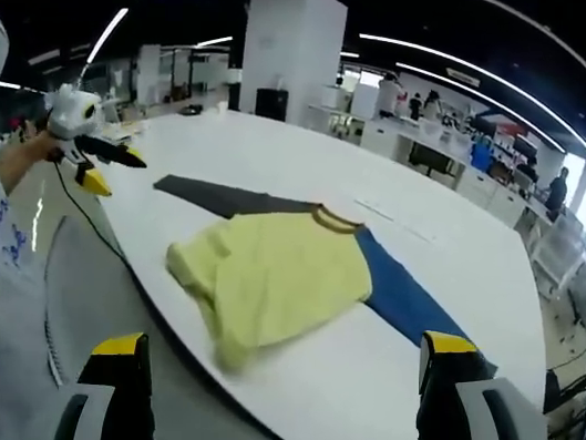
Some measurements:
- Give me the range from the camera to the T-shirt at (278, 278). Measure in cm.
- 37.8 cm
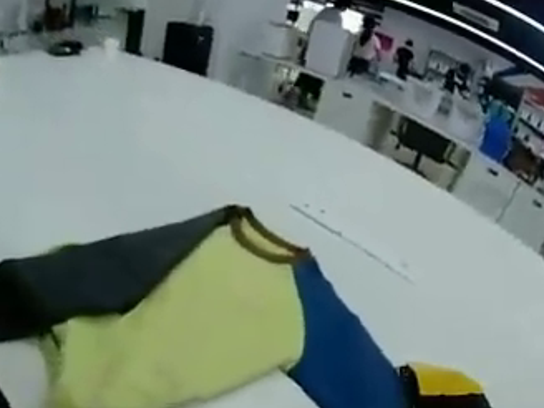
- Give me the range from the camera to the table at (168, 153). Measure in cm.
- 73.4 cm
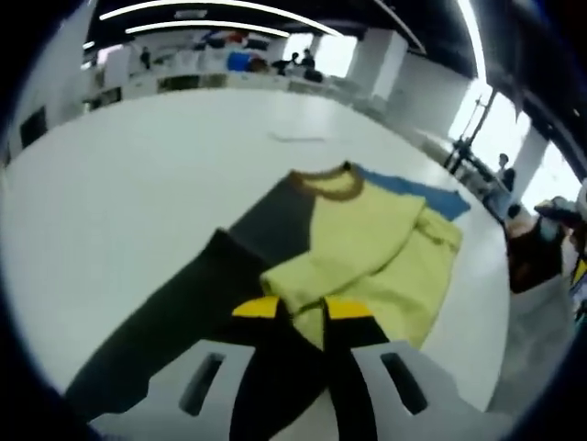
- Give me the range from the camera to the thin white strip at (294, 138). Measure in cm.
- 38.7 cm
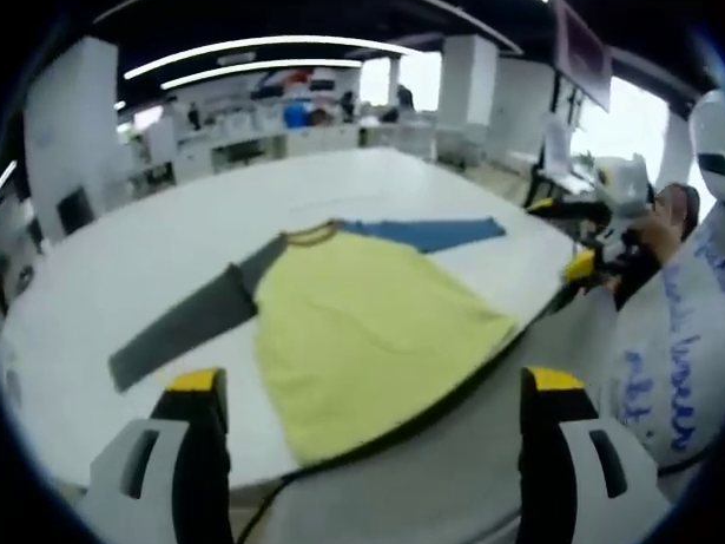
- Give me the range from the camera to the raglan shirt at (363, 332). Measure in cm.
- 35.3 cm
